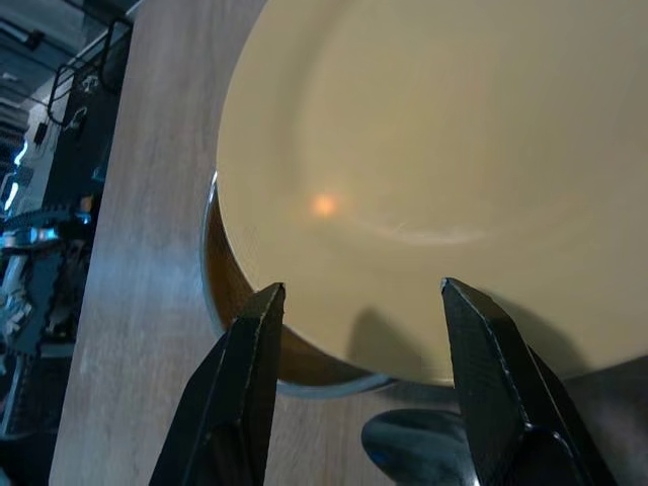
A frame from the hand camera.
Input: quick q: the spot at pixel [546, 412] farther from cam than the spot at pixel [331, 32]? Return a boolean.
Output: False
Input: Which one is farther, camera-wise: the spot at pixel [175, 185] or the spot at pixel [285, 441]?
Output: The spot at pixel [175, 185].
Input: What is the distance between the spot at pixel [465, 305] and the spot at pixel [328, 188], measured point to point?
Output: 92 mm.
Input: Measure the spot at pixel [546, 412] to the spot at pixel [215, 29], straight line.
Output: 481 mm.
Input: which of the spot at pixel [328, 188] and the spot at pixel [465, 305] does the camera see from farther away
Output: The spot at pixel [328, 188].
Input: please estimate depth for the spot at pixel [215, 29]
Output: 443 mm.
